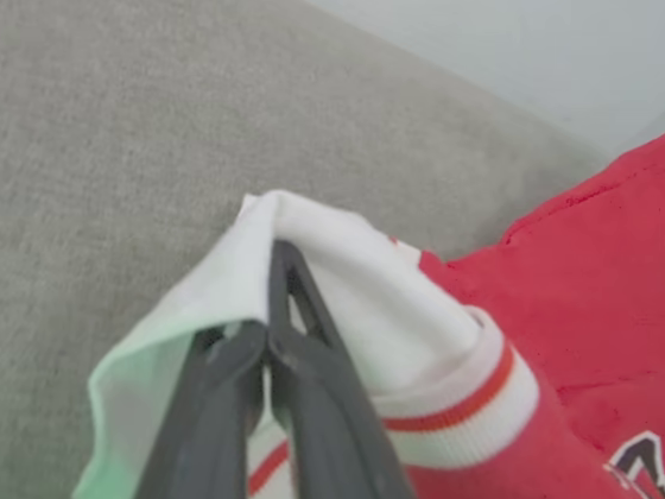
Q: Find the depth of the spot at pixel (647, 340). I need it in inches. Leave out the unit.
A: 10
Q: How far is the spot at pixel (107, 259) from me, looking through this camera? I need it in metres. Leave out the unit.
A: 0.15
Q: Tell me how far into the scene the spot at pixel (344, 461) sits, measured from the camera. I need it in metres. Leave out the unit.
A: 0.07
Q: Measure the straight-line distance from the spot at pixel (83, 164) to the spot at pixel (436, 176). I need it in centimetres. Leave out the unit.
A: 16
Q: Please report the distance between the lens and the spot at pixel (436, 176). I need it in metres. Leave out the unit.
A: 0.27
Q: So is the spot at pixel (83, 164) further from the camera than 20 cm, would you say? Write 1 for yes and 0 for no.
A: 0
